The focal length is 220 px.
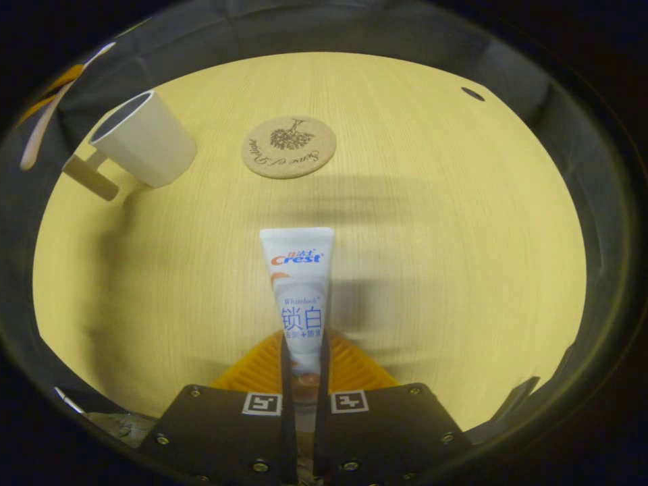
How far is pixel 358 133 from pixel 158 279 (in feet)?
0.785

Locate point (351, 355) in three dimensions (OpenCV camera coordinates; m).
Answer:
(0.017, 0.070, 0.109)

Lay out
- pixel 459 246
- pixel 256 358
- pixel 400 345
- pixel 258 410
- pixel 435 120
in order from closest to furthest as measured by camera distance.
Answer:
pixel 258 410 → pixel 256 358 → pixel 400 345 → pixel 459 246 → pixel 435 120

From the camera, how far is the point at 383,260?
0.507 feet

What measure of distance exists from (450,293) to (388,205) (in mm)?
90

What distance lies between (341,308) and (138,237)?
0.201m

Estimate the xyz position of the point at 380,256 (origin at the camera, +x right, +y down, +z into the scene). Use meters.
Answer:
(0.040, 0.010, 0.155)

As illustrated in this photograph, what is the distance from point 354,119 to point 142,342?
325 millimetres

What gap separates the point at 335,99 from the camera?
0.707 ft

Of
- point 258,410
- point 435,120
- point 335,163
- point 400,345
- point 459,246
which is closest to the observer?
point 258,410

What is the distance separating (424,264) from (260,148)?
7.05 inches

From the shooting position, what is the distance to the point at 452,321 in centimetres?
13.9

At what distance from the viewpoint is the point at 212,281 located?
0.150 m

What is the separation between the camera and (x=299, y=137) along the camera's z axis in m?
0.188

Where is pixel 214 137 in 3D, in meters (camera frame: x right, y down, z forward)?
(-0.112, -0.135, 0.196)

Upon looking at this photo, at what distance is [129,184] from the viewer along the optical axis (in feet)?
0.594

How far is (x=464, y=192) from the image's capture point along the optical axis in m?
0.173

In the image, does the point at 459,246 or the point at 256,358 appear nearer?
the point at 256,358

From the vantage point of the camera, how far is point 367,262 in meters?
0.154

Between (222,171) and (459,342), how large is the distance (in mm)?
260

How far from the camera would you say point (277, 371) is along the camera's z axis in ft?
0.300

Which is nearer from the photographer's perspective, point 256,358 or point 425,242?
point 256,358

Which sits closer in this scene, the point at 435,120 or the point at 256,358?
the point at 256,358
